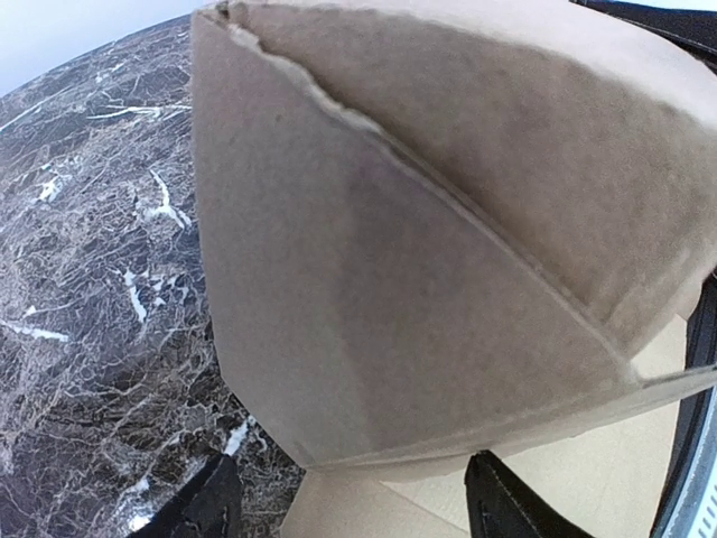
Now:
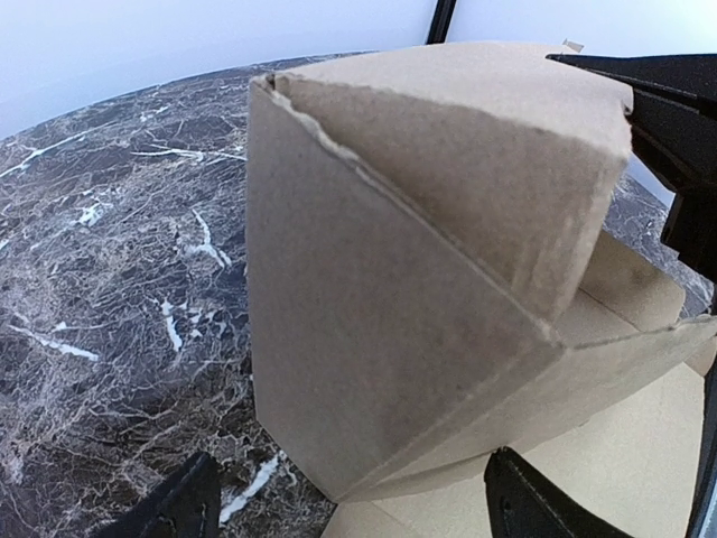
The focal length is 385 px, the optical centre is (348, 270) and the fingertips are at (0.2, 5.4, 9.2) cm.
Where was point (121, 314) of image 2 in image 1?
[86, 290]
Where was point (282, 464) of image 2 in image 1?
[252, 430]
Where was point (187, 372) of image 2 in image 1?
[153, 343]
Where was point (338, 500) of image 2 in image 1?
[309, 467]
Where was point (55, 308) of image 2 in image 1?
[24, 293]
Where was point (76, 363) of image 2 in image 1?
[48, 346]
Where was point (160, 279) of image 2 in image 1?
[121, 248]
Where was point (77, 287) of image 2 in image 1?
[43, 268]
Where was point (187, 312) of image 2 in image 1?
[149, 280]
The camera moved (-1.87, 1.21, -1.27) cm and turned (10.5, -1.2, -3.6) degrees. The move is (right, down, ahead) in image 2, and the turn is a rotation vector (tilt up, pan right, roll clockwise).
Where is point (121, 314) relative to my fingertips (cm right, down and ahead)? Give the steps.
In image 1: (86, 290)
Lens distortion: too large to triangulate
Depth by eye ≈ 22.2 cm
Right of the camera ≈ -14.9 cm
Down from the camera ≈ 2.9 cm
Offset = (right, down, depth) - fingertips = (-14.9, 2.9, 22.2) - (0.2, 5.4, 9.2) = (-15.1, -2.5, 13.0) cm
Between the fingers? no
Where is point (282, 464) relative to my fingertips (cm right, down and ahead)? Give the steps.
In image 1: (252, 430)
Lens distortion: too large to triangulate
Depth by eye ≈ 18.3 cm
Right of the camera ≈ -3.4 cm
Down from the camera ≈ 10.2 cm
Offset = (right, down, depth) - fingertips = (-3.4, 10.2, 18.3) - (0.2, 5.4, 9.2) = (-3.6, 4.8, 9.1) cm
Between the fingers? no
